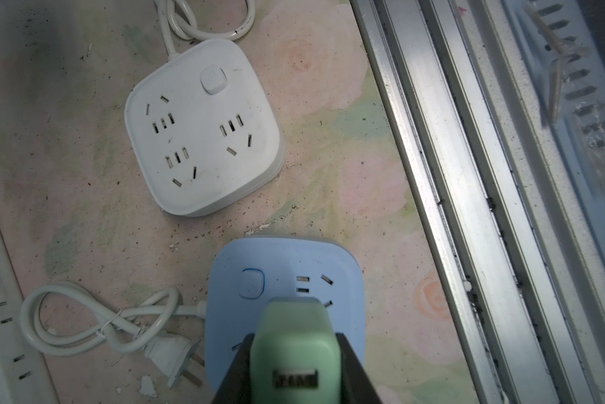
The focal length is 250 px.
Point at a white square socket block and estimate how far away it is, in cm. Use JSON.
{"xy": [203, 129], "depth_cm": 17.0}
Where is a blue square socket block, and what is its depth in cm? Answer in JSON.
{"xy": [263, 268], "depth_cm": 15.9}
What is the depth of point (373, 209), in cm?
18.1
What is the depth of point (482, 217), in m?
0.172
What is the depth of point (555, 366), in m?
0.160
